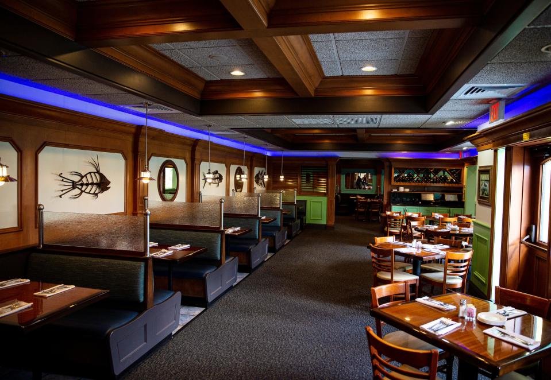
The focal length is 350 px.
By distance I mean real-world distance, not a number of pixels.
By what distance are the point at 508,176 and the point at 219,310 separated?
4.31 metres

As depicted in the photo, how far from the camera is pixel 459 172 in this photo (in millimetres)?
13141

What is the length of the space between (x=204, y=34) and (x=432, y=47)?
2242mm

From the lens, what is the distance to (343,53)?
3684 millimetres

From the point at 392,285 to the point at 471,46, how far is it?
2.14 m

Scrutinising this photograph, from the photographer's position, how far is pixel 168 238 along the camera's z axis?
205 inches

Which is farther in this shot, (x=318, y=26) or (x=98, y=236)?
(x=98, y=236)

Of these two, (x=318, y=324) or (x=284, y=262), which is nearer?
(x=318, y=324)

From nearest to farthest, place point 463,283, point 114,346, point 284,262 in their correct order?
point 114,346 → point 463,283 → point 284,262

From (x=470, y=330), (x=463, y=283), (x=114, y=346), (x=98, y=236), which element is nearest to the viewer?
(x=470, y=330)

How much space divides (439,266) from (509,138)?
7.09 feet

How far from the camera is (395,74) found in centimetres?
452

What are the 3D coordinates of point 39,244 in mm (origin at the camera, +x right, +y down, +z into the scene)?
(-2579, 594, 3834)

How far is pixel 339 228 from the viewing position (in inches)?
520

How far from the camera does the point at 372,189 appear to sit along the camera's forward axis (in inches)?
723

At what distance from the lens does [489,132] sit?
16.2 feet

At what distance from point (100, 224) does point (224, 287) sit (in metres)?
2.20

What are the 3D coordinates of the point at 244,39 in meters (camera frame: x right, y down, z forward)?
(-0.30, -1.46, 3.40)

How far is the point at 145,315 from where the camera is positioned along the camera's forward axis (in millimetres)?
3455

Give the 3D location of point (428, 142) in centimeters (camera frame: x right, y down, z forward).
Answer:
(478, -148, 1095)

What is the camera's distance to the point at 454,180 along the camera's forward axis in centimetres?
1324

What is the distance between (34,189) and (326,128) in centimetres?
525

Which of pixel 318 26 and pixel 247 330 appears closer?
pixel 318 26
